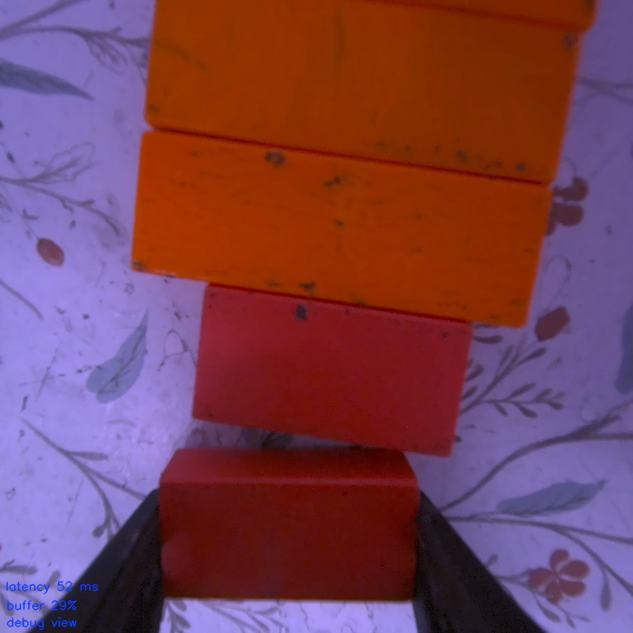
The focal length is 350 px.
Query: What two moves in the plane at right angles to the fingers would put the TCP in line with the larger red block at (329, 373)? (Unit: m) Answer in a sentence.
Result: To line the gripper up with the larger red block at (329, 373), it should move 0.009m right and 0.040m up.
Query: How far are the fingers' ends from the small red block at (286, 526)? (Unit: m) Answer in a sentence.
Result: Measured from the fingertips, the small red block at (286, 526) is 0.014m away.
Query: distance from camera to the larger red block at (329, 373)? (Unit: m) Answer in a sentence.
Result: From the viewpoint of this photo, the larger red block at (329, 373) is 0.080m away.
